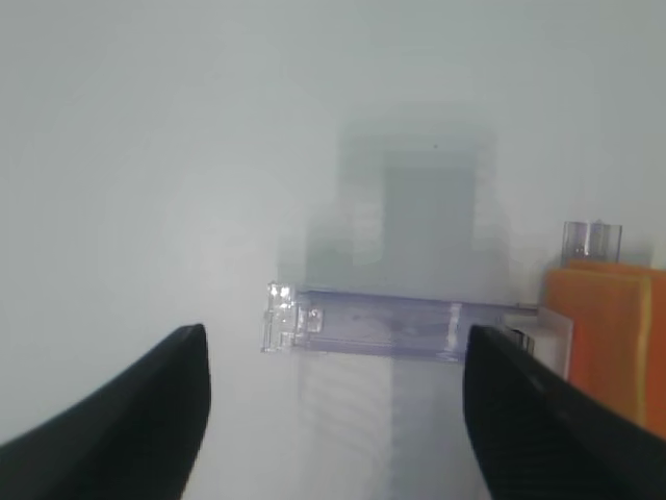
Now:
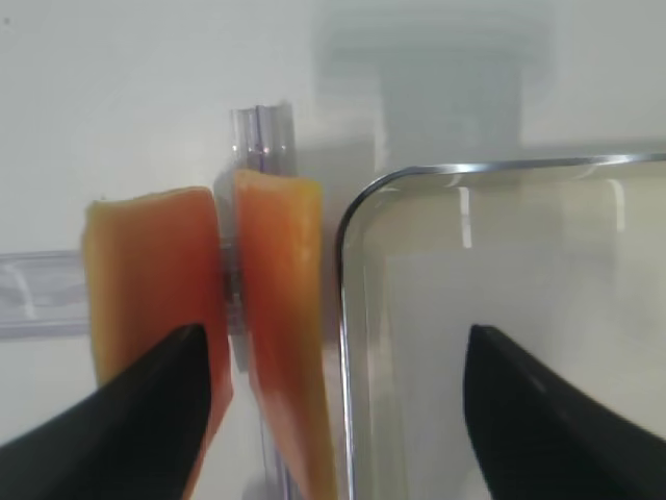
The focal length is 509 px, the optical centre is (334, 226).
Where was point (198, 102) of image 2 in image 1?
[540, 212]
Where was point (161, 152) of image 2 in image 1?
[510, 240]
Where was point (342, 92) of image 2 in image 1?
[634, 218]
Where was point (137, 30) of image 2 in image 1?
[512, 163]
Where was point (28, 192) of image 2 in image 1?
[417, 254]
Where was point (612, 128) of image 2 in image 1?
out of view
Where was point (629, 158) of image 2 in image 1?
out of view
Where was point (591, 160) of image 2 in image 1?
out of view
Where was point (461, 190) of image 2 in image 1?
out of view
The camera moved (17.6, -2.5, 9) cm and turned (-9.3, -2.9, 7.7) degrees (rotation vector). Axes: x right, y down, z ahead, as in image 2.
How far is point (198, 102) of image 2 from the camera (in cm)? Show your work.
Match in image 1: (540, 212)
Lens distortion: small
Without the rotation = (540, 212) rotated by (9.3, 2.9, -7.7) degrees = (566, 96)
Parallax in x = 566 - 198 = 368 px
Pixels from centre = 566 - 334 = 232 px
Depth = (focal length · move right - pixels from centre · move ahead) / parallax = (509 · 17.6 - 232 · 9) / 368 = (8958.4 - 2088) / 368 = 6870.4 / 368 = 18.7 cm
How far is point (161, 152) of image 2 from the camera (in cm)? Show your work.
Match in image 1: (510, 240)
Lens distortion: small
Without the rotation = (510, 240) rotated by (9.3, 2.9, -7.7) degrees = (536, 130)
Parallax in x = 536 - 161 = 375 px
Pixels from centre = 536 - 334 = 202 px
Depth = (focal length · move right - pixels from centre · move ahead) / parallax = (509 · 17.6 - 202 · 9) / 375 = (8958.4 - 1818) / 375 = 7140.4 / 375 = 19.0 cm
